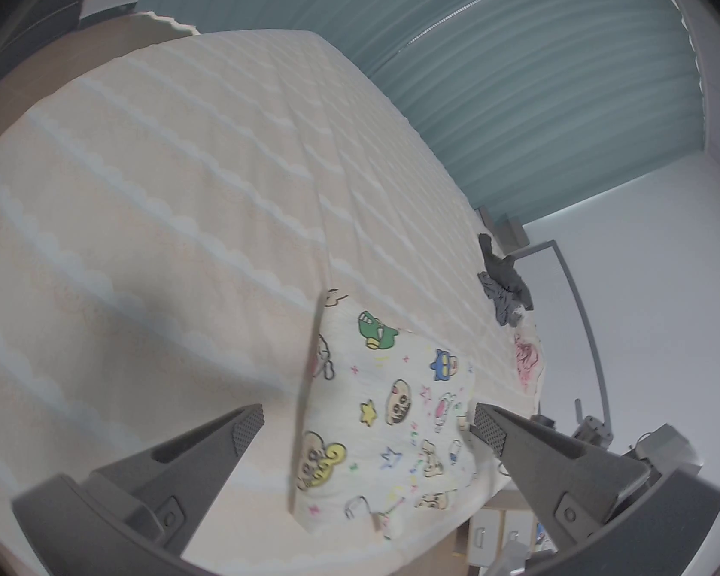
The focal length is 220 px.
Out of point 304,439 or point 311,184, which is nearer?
point 304,439

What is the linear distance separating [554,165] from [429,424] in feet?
6.300

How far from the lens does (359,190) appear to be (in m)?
0.364

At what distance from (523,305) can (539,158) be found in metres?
1.155

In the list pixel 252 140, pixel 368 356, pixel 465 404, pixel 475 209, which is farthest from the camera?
pixel 475 209

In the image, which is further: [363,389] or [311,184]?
[311,184]

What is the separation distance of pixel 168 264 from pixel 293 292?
0.365ft

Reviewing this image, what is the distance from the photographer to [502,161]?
1.259 m

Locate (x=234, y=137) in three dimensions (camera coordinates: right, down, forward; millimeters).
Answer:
(-151, -182, 218)

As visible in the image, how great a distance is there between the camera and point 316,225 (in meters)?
0.259

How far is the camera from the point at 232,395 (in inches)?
5.44

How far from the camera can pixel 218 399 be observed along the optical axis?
13.0 centimetres

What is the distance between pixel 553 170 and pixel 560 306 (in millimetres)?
1002

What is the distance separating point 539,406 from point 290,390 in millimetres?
1543

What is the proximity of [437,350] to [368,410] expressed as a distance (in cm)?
13.5

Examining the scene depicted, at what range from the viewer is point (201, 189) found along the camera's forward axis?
0.174 m

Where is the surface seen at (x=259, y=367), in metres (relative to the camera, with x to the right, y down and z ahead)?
(-0.079, 0.062, 0.161)

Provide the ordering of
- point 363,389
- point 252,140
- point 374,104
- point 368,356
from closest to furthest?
point 363,389 < point 368,356 < point 252,140 < point 374,104

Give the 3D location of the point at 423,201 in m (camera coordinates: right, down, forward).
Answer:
(0.175, -0.243, 0.592)

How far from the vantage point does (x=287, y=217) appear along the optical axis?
0.236m

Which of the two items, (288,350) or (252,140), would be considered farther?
(252,140)

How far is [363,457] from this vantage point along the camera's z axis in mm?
153

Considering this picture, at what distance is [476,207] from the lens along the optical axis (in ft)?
5.541
